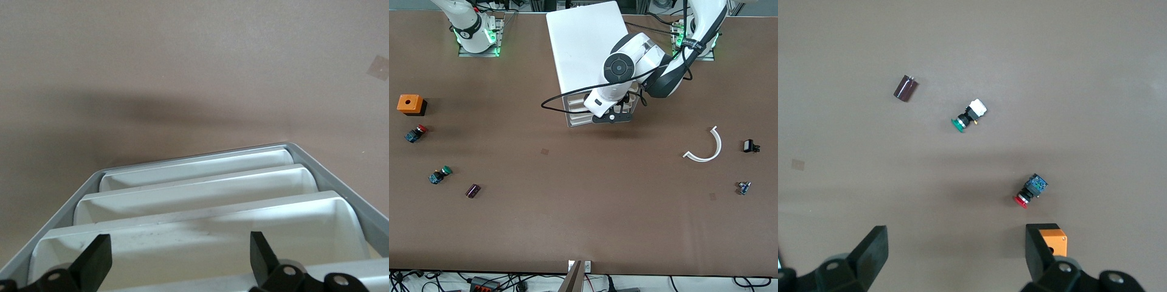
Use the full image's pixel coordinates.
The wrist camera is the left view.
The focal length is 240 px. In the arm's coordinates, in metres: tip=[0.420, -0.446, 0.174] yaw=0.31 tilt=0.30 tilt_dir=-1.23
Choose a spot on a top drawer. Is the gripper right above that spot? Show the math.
Top drawer: pixel (200, 240)
Spot straight below the gripper: (182, 216)
Offset right in the image ≈ 0.014 m
Offset up in the image ≈ -0.020 m
Image right, in the arm's axes = (cos(yaw), sin(yaw)) = (cos(0.31), sin(0.31)) = (0.952, 0.305)
Image up, in the arm's axes = (-sin(yaw), cos(yaw)) = (-0.305, 0.952)
Move = offset right * image right + offset up * image up = 0.014 * (0.952, 0.305) + (-0.020) * (-0.305, 0.952) = (0.019, -0.015) m
New position = tip + move = (0.420, -0.446) + (0.019, -0.015) = (0.439, -0.461) m
Distance to move = sqrt(0.019^2 + (-0.015)^2) = 0.024 m
Lined up (within 0.02 m)? 0.024 >= 0.02, so no
